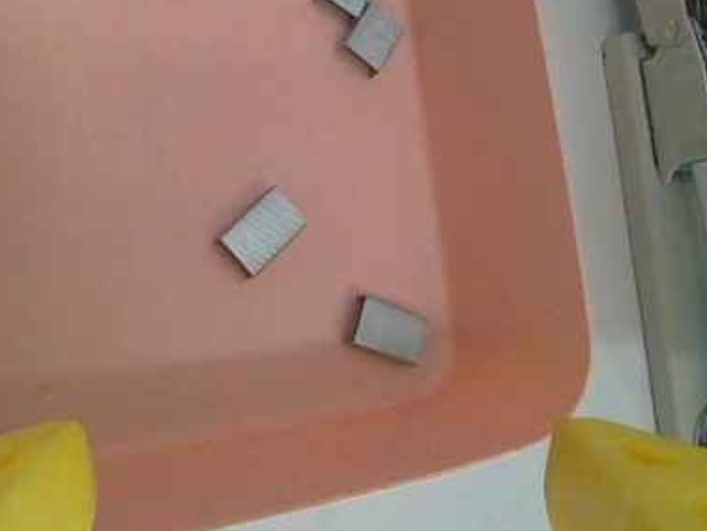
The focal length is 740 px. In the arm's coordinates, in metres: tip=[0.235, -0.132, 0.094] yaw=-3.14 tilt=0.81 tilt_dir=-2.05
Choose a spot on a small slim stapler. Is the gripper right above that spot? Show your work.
Small slim stapler: at (663, 94)
Where the gripper would land: (168, 421)
Error right in the image ~ 0.143 m
Error up in the image ~ 0.090 m
Image right, in the arm's axes = (cos(yaw), sin(yaw)) = (cos(-3.14), sin(-3.14)) = (-1.000, -0.002)
Image up, in the arm's axes = (-sin(yaw), cos(yaw)) = (0.002, -1.000)
Move = error right * image right + error up * image up = 0.143 * (-1.000, -0.002) + 0.090 * (0.002, -1.000) = (-0.143, -0.090) m
Target = tip + move = (0.235, -0.132) + (-0.143, -0.090) = (0.092, -0.222) m
Length of the move = sqrt((-0.143)**2 + (-0.090)**2) = 0.169 m
Lined up (within 0.02 m)? 0.169 >= 0.02, so no
